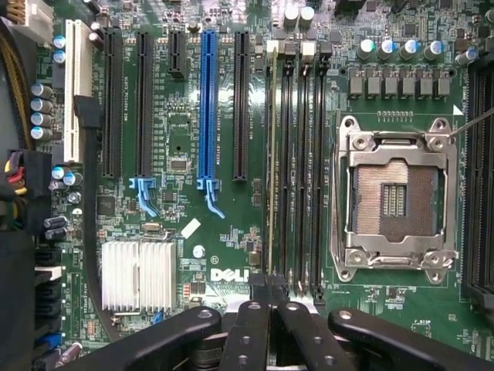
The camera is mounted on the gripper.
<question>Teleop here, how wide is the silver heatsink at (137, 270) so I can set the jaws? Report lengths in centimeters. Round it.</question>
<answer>4 centimeters</answer>
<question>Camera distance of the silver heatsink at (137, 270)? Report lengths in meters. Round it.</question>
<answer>0.19 meters</answer>
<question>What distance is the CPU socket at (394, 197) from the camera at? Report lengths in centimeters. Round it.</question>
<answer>19 centimeters</answer>
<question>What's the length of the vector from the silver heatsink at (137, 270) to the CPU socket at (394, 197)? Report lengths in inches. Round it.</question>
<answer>7 inches</answer>
